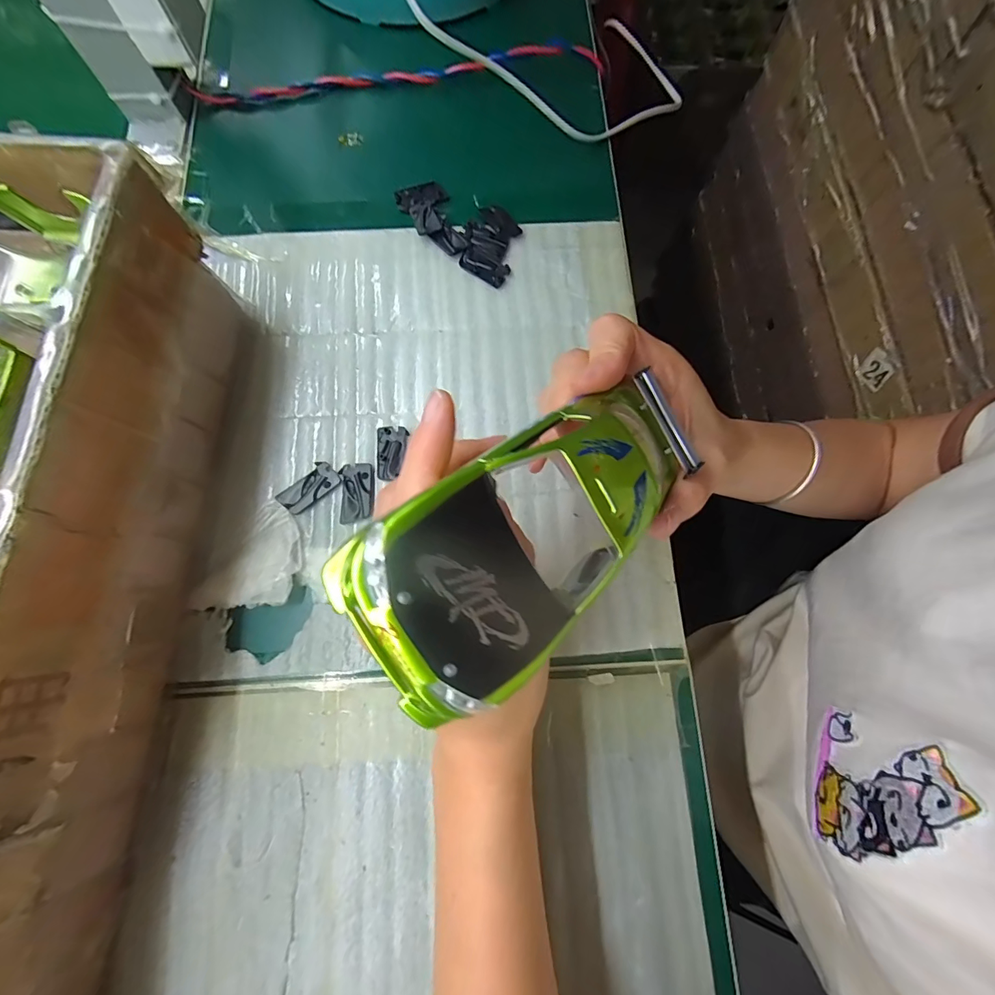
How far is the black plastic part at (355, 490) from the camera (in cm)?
24.6
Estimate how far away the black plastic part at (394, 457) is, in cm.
25.3
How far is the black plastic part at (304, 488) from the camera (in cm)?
24.7
